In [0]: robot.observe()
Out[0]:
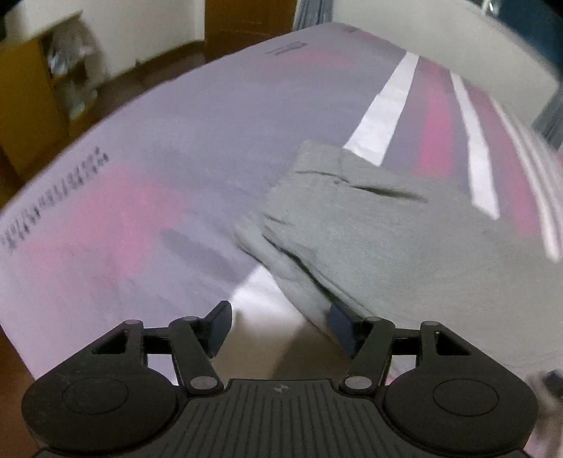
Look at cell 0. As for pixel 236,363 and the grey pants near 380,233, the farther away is the grey pants near 380,233.
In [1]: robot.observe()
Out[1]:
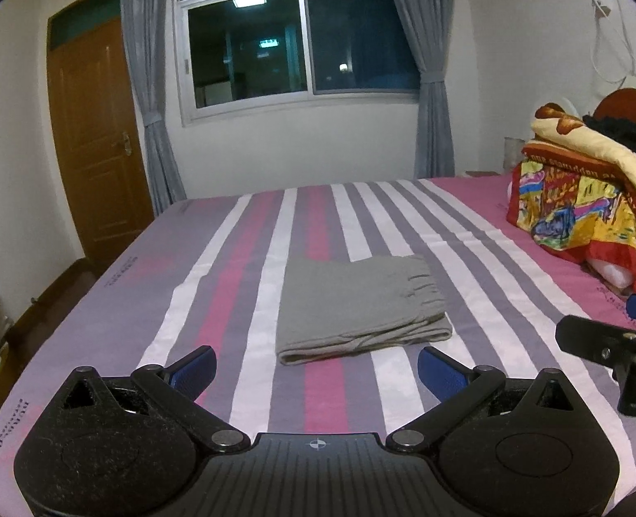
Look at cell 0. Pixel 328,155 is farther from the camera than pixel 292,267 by 3.6 inches.
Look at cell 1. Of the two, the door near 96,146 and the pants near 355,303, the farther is the door.
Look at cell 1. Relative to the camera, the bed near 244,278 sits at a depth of 27.0 inches.
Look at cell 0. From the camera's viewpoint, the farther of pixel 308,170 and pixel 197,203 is pixel 308,170.
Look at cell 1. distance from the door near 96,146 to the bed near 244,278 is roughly 79.2 inches
